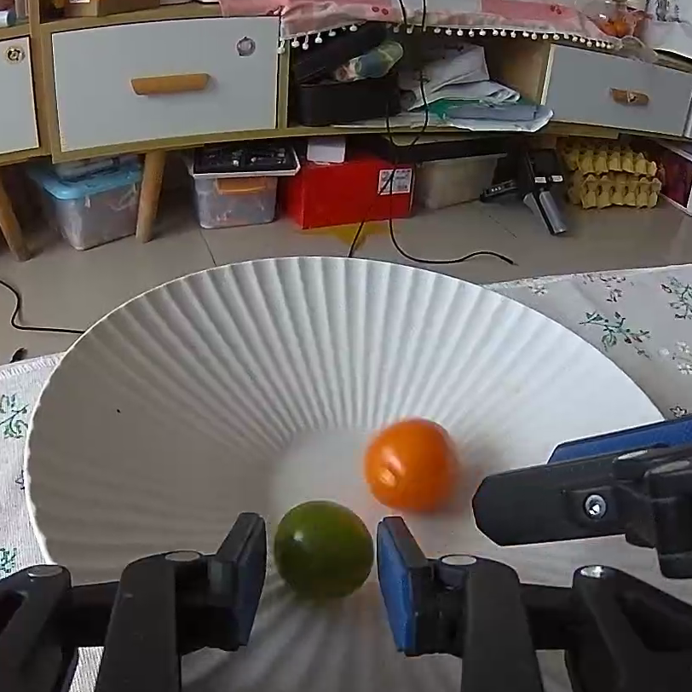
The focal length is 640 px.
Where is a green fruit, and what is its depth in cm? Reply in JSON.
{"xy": [323, 550], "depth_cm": 14.7}
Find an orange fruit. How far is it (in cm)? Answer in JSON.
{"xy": [410, 464], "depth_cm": 19.4}
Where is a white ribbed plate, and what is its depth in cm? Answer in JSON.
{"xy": [253, 356], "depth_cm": 23.5}
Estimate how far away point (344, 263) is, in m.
0.266
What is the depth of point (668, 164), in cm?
137.6
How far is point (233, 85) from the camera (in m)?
0.922
